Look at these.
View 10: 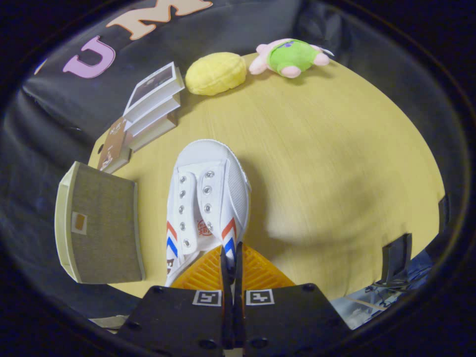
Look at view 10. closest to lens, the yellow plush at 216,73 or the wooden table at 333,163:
The wooden table.
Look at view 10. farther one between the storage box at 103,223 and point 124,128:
Point 124,128.
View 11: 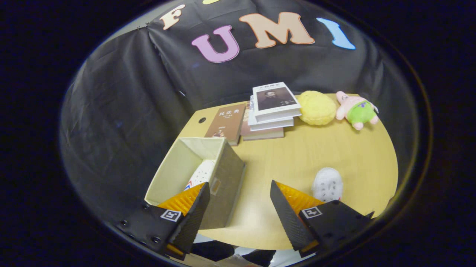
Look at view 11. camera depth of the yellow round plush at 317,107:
36.9 cm.
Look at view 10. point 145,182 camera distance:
35.5 cm.
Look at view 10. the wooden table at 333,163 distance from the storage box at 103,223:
43.2 cm.
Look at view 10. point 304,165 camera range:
24.3 cm.
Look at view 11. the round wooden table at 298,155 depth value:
38.1 cm.
